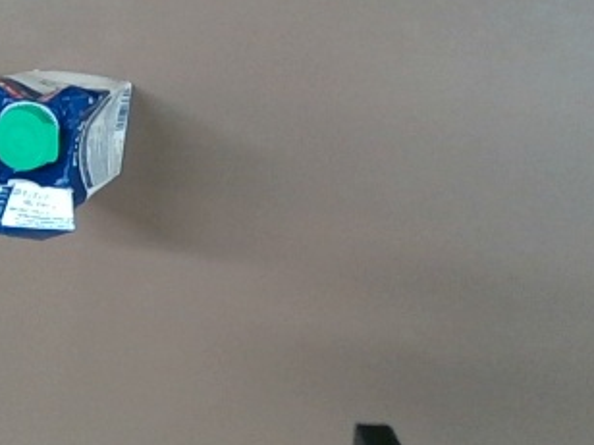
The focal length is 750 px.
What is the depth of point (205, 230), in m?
0.573
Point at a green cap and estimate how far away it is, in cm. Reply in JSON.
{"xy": [24, 137], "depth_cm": 36.7}
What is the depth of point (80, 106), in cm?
38.0
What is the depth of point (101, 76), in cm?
55.6
